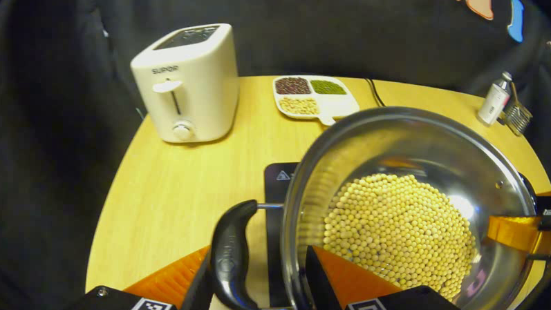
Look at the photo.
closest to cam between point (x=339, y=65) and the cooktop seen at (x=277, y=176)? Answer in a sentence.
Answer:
Checking point (x=339, y=65) against the cooktop seen at (x=277, y=176), the one with less depth is the cooktop seen at (x=277, y=176).
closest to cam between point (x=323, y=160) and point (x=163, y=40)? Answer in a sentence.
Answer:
Checking point (x=323, y=160) against point (x=163, y=40), the one with less depth is point (x=323, y=160).
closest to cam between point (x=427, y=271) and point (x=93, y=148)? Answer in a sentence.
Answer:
Checking point (x=427, y=271) against point (x=93, y=148), the one with less depth is point (x=427, y=271).
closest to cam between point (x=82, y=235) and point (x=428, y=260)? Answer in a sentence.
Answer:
Checking point (x=82, y=235) against point (x=428, y=260), the one with less depth is point (x=428, y=260).
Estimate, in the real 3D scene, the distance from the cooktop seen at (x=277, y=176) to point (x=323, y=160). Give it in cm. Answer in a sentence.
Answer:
The estimated distance from point (x=323, y=160) to the cooktop seen at (x=277, y=176) is 8.7 centimeters.
